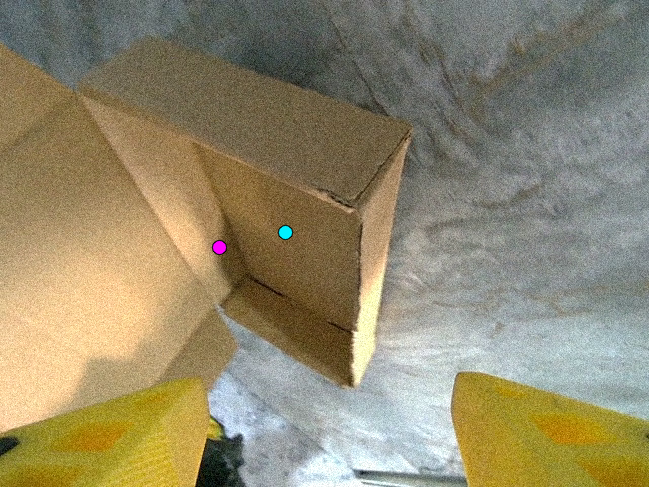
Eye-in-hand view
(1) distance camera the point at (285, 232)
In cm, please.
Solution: It's about 31.6 centimetres away.
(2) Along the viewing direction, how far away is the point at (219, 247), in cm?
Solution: Roughly 37.2 centimetres from the viewpoint.
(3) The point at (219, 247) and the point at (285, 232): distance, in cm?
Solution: Somewhere around 8.9 centimetres.
